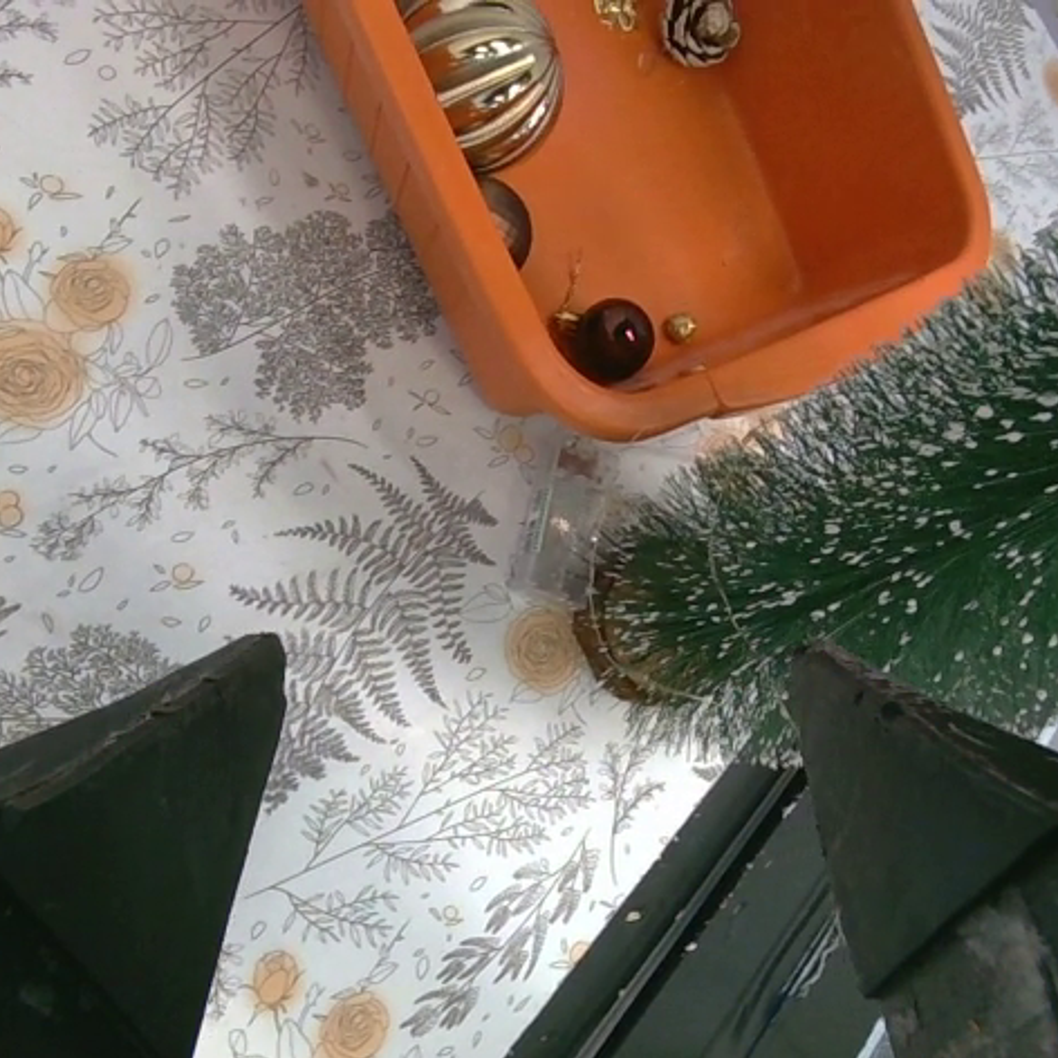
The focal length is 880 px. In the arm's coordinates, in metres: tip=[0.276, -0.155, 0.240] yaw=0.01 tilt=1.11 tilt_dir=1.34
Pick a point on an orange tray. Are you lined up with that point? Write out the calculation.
Orange tray: at (787, 196)
Spot straight below the gripper: (288, 689)
Gap right in the picture ≈ 0.246 m
Gap up in the picture ≈ 0.276 m
Picture right, in the arm's axes = (cos(yaw), sin(yaw)) = (cos(0.01), sin(0.01)) = (1.000, 0.010)
Picture up, in the arm's axes = (-sin(yaw), cos(yaw)) = (-0.010, 1.000)
Move = gap right · picture right + gap up · picture up = 0.246 · (1.000, 0.010) + 0.276 · (-0.010, 1.000) = (0.243, 0.278) m
Target = tip + move = (0.276, -0.155) + (0.243, 0.278) = (0.519, 0.123) m
Length of the move = √(0.243² + 0.278²) = 0.369 m
Lined up (within 0.02 m)? 0.369 ≥ 0.02, so no
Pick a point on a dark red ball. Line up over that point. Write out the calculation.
Dark red ball: at (613, 337)
Spot straight below the gripper: (288, 689)
Gap right in the picture ≈ 0.127 m
Gap up in the picture ≈ 0.161 m
Picture right, in the arm's axes = (cos(yaw), sin(yaw)) = (cos(0.01), sin(0.01)) = (1.000, 0.010)
Picture up, in the arm's axes = (-sin(yaw), cos(yaw)) = (-0.010, 1.000)
Move = gap right · picture right + gap up · picture up = 0.127 · (1.000, 0.010) + 0.161 · (-0.010, 1.000) = (0.125, 0.162) m
Target = tip + move = (0.276, -0.155) + (0.125, 0.162) = (0.401, 0.007) m
Length of the move = √(0.125² + 0.162²) = 0.205 m
Lined up before moving (within 0.02 m)? 0.205 ≥ 0.02, so no
